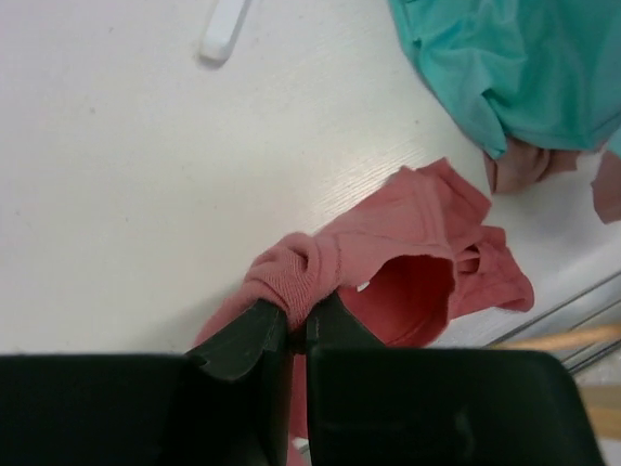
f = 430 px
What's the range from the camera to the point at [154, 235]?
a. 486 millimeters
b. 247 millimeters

a. 486 millimeters

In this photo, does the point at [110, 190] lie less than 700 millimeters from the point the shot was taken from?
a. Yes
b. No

a. Yes

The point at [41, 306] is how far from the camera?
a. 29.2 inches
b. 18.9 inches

b. 18.9 inches

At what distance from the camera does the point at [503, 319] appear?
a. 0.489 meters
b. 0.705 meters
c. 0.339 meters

a. 0.489 meters

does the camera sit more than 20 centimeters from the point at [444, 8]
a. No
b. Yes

b. Yes

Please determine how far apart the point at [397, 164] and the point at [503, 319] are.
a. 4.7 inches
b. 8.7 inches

b. 8.7 inches

